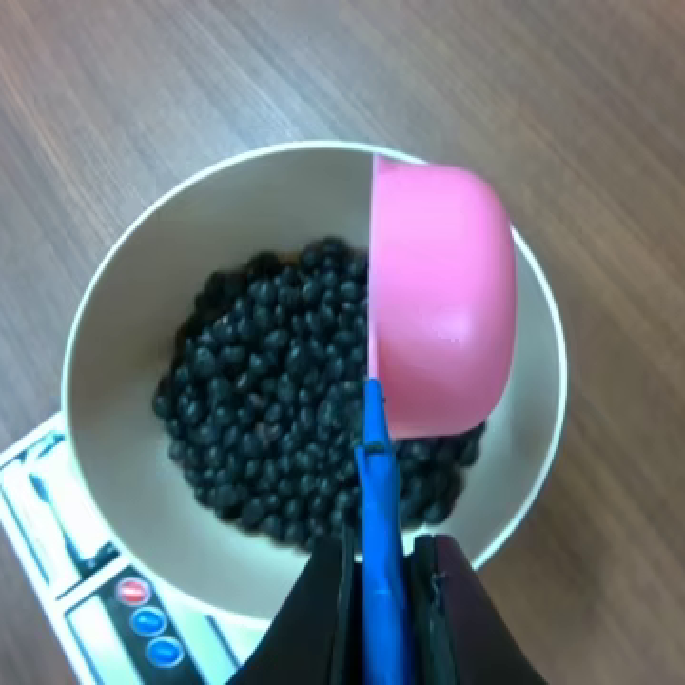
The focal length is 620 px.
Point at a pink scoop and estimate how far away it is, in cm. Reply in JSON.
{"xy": [444, 305], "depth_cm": 13.2}
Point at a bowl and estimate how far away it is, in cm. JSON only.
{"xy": [278, 198], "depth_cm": 24.7}
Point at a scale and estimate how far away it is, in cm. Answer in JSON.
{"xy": [136, 638], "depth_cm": 25.7}
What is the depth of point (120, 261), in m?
0.220
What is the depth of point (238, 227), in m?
0.251
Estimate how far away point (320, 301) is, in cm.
25.8
